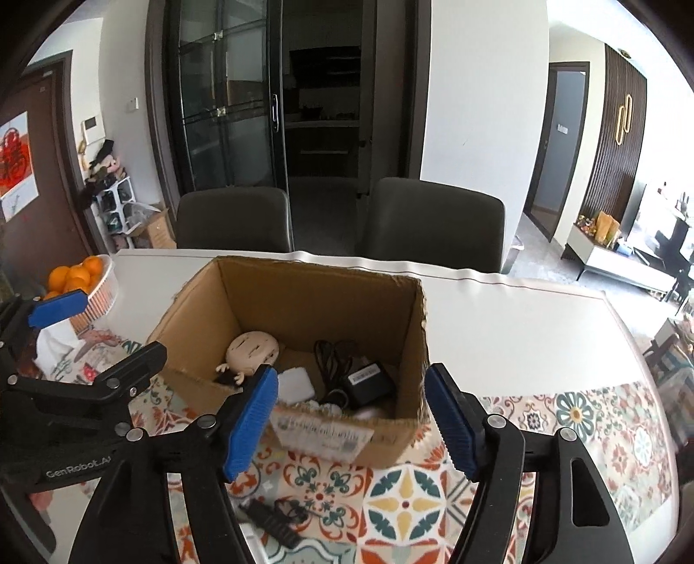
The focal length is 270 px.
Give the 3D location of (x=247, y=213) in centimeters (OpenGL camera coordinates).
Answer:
(-24.8, 20.4, -58.6)

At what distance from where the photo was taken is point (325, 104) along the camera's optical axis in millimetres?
2537

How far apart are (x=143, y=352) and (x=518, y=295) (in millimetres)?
585

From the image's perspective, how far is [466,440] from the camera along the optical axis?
75 millimetres

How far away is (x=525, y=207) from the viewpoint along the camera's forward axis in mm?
2866

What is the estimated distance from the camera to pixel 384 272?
20.37 inches

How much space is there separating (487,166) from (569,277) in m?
1.576

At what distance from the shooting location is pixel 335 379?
11.87 inches

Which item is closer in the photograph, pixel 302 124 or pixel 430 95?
pixel 430 95

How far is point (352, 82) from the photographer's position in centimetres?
233.4

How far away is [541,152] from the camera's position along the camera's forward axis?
2.358m

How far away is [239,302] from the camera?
12.69 inches

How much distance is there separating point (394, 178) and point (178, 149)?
148.3 centimetres

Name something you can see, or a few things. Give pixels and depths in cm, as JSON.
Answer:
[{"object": "beige round-headed doll", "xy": [252, 350], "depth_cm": 31.3}, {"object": "open cardboard box", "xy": [391, 438], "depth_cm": 16.4}]

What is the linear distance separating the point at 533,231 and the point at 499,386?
2.950 metres

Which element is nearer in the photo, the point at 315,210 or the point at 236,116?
the point at 236,116

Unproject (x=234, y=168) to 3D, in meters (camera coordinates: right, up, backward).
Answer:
(-0.699, 0.781, -1.352)
